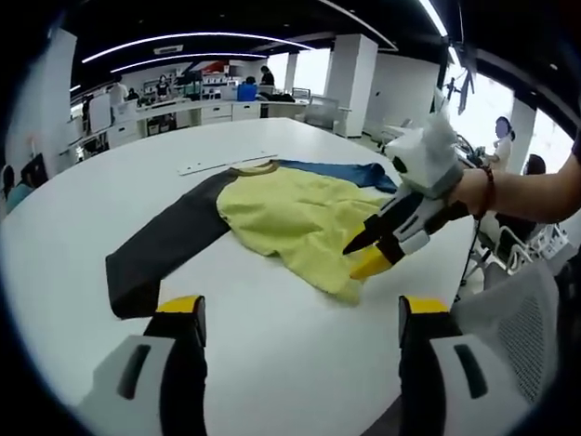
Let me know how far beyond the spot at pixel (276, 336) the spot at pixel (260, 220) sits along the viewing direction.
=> 11.9 cm.
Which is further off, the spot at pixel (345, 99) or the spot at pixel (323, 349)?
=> The spot at pixel (345, 99).
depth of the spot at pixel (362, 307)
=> 20.8 cm.
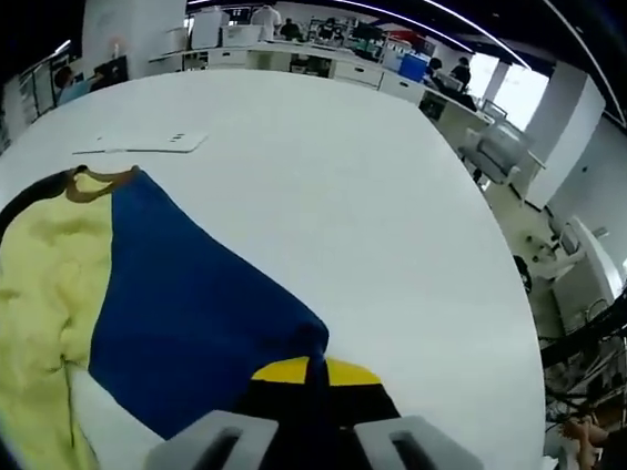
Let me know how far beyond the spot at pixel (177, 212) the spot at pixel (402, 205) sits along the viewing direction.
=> 8.4 cm.
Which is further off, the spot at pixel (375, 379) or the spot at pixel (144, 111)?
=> The spot at pixel (144, 111).
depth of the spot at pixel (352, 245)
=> 19.8 cm.
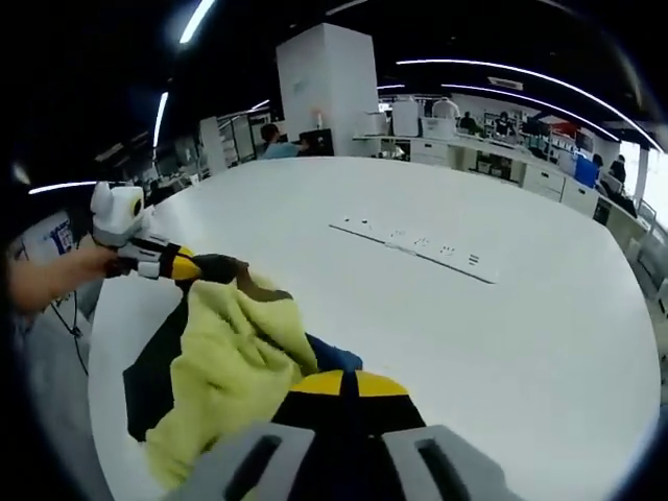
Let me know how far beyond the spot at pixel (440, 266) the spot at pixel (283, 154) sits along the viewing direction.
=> 163.2 cm.
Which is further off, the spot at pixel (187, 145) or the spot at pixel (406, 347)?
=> The spot at pixel (187, 145).
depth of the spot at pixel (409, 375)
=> 16.9 cm.
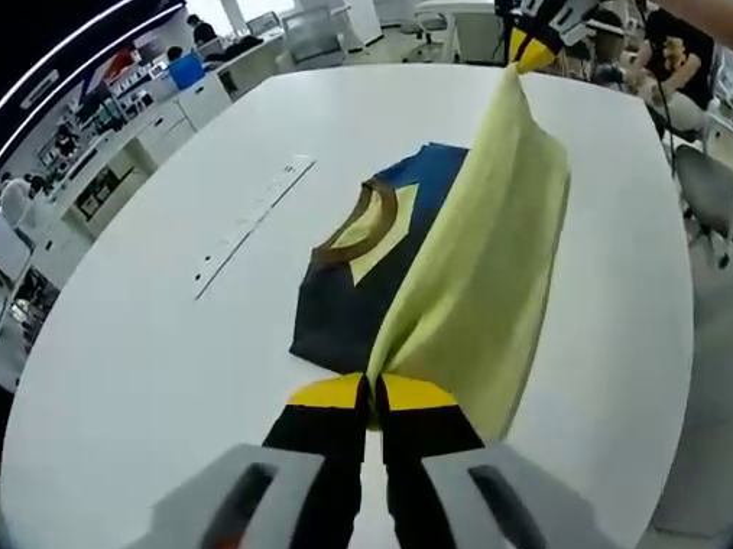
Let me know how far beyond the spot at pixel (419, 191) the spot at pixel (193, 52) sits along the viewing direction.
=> 126.1 cm.
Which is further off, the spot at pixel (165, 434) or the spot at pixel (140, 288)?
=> The spot at pixel (140, 288).
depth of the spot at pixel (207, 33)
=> 282.7 cm.
